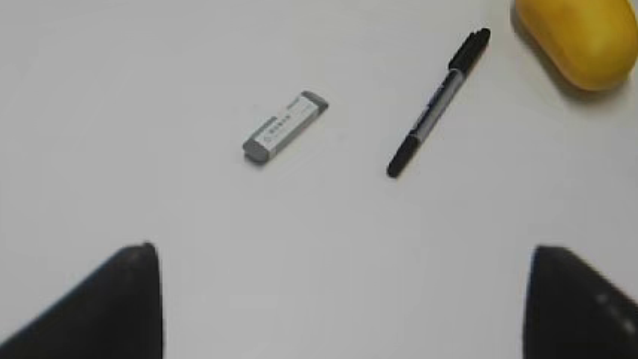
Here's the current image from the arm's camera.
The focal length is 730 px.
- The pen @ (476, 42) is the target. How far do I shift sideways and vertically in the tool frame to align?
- To center the pen @ (476, 42) on the tool axis, the gripper moves 95 mm right and 65 mm down.
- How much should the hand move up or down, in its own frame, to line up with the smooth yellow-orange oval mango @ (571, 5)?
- The up/down offset of the smooth yellow-orange oval mango @ (571, 5) from the tool axis, in the tool frame, is 36 mm down.
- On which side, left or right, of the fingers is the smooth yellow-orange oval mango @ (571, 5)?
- For the smooth yellow-orange oval mango @ (571, 5), it's right.
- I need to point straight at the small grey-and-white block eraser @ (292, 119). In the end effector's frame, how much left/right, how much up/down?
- In the gripper's frame, pointing the fingers straight at the small grey-and-white block eraser @ (292, 119) calls for a shift of 24 mm left and 93 mm down.
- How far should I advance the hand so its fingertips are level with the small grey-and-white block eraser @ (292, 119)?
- Still 298 mm.
